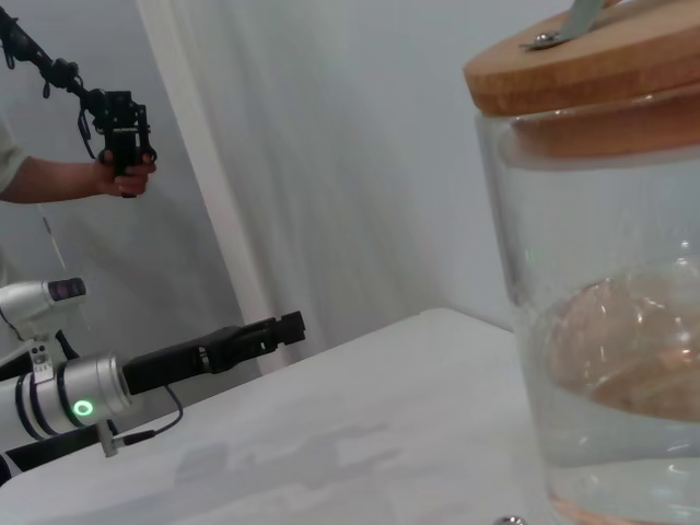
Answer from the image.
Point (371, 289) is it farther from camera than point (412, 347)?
Yep
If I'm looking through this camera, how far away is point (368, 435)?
Roughly 61.7 cm
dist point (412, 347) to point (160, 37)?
Roughly 79.1 cm
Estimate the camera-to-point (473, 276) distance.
Roughly 78.8 cm
